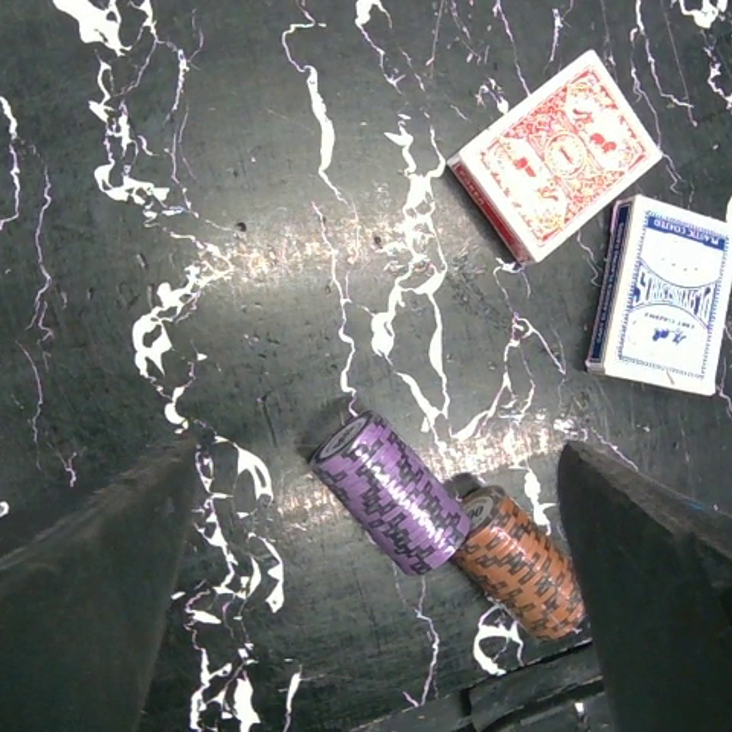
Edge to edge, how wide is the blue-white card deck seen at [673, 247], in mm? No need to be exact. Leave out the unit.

68

